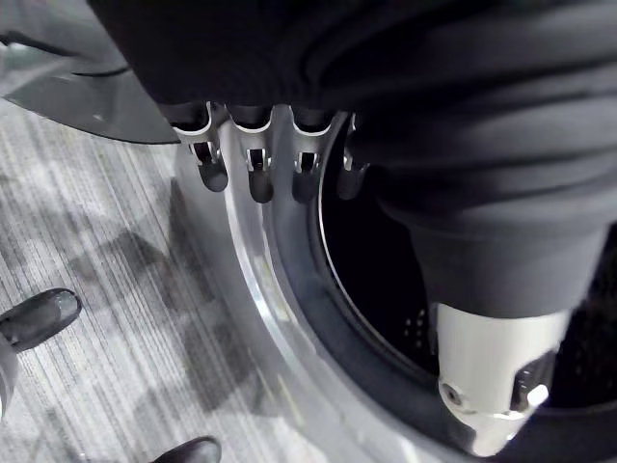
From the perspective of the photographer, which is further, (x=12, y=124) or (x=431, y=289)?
(x=12, y=124)

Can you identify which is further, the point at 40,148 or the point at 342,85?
the point at 40,148

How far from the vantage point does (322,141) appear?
13.5 cm

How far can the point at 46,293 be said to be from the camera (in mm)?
461

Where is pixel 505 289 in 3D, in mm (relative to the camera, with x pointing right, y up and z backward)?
(33, -9, -52)

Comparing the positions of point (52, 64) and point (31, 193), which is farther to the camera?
point (31, 193)

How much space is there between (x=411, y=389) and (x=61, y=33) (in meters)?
0.416

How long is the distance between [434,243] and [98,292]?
0.591 metres

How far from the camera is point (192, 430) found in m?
0.522

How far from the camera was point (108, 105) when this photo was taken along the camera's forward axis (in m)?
0.287

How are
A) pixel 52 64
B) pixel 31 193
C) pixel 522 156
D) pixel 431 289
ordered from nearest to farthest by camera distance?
pixel 522 156 → pixel 431 289 → pixel 52 64 → pixel 31 193

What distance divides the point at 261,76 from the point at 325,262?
0.931 ft

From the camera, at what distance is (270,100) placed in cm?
7.0

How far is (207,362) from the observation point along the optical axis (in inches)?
21.77

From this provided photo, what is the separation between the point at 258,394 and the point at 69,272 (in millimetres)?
400

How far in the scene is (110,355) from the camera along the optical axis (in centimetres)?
48.7

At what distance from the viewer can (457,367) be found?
0.061 meters

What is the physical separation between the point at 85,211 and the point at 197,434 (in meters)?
0.437

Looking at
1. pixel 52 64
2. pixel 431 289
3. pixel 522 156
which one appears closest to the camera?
pixel 522 156

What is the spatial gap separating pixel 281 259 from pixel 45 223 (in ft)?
1.396

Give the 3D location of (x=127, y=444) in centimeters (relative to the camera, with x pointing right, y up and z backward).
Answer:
(-30.8, -33.2, -47.8)

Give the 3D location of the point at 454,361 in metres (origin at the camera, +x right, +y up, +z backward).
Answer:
(0.029, -0.025, -0.061)

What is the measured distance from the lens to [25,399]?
1.413 ft
